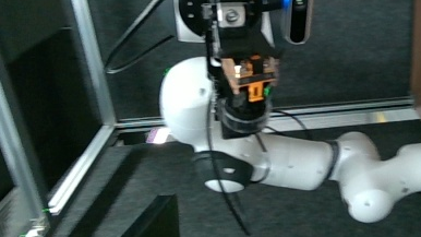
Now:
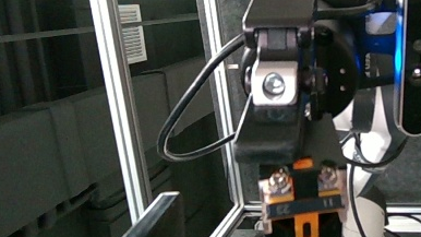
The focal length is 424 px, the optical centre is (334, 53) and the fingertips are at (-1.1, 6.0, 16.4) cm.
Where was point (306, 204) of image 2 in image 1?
[257, 77]
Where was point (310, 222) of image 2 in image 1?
[257, 87]
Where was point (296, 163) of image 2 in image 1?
[252, 57]
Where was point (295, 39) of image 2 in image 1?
out of view
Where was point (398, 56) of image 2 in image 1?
out of view
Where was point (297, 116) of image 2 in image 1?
[245, 32]
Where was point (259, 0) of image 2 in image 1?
out of view
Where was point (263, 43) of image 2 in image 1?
out of view
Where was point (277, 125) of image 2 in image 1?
[237, 37]
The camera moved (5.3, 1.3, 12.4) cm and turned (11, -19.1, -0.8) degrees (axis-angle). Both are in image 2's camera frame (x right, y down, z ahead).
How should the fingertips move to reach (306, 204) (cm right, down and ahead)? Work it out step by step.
Match in image 1: (257, 77)
Lens distortion: small
With the camera's turn undone = (257, 77) rotated by (-11, 19.1, 0.8) degrees = (399, 161)
Parallax in x = 399 - 306 = 93 px
Pixels from centre = 399 - 334 = 65 px
Depth = (focal length * move right - pixels from centre * move ahead) / parallax = (424 * 5.3 - 65 * 12.4) / 93 = (2247.2 - 806) / 93 = 1441.2 / 93 = 15.5 cm
Right of the camera = (x - centre x) * depth / focal length = (306 - 334) * 15.5 / 424 = -1.0 cm
Down from the camera = (y - centre y) * depth / focal length = (204 - 53) * 15.5 / 424 = 5.5 cm
Offset = (right, down, depth) - fingertips = (-1.0, 5.5, 15.5) - (-1.1, 6.0, 16.4) = (0.1, -0.5, -0.9) cm
Between the fingers? yes
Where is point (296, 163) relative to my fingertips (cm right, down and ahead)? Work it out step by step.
Match in image 1: (252, 57)
Lens distortion: small
With the camera's turn undone = (252, 57) rotated by (-11, 19.1, 0.8) degrees = (394, 140)
Parallax in x = 394 - 296 = 98 px
Pixels from centre = 394 - 334 = 60 px
Depth = (focal length * move right - pixels from centre * move ahead) / parallax = (424 * 5.3 - 60 * 12.4) / 98 = (2247.2 - 744) / 98 = 1503.2 / 98 = 15.3 cm
Right of the camera = (x - centre x) * depth / focal length = (296 - 334) * 15.3 / 424 = -1.4 cm
Down from the camera = (y - centre y) * depth / focal length = (163 - 53) * 15.3 / 424 = 4.0 cm
Offset = (right, down, depth) - fingertips = (-1.4, 4.0, 15.3) - (-1.1, 6.0, 16.4) = (-0.3, -2.0, -1.1) cm
Between the fingers? no
